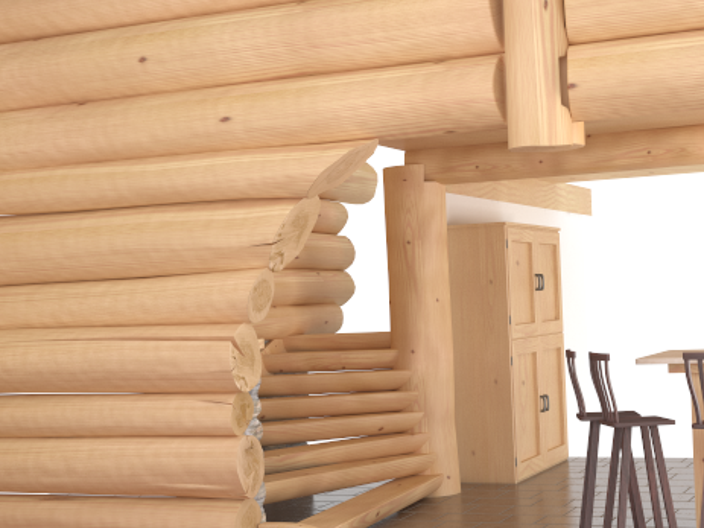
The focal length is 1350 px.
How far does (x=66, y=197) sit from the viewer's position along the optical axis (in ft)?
30.8

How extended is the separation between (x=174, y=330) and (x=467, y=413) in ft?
14.0

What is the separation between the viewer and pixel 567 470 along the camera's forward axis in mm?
12999

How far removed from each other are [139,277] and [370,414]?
3037mm

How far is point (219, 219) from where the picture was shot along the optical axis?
29.3ft

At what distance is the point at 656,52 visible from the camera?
7667 mm

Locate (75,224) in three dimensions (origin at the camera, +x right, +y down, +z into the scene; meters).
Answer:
(-1.91, -0.27, 9.38)

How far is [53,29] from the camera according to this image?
953 cm

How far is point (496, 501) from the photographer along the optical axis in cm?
1128

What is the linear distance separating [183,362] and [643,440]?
10.4 ft

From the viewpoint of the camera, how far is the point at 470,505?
11098 millimetres

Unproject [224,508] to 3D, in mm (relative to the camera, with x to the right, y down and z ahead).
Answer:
(-841, 1614, 8846)

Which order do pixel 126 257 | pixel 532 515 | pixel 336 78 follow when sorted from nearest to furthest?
1. pixel 336 78
2. pixel 126 257
3. pixel 532 515

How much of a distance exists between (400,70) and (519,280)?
4790mm

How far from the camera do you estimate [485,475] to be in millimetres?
12418

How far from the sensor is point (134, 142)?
9106 millimetres

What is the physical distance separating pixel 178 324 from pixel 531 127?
2.83m

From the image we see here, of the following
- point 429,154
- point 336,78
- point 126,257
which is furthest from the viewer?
point 429,154

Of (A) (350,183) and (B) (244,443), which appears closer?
(B) (244,443)

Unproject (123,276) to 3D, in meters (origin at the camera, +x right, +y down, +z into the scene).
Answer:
(-1.57, 0.09, 9.34)

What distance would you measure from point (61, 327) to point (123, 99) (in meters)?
1.66

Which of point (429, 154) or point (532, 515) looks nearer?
point (532, 515)
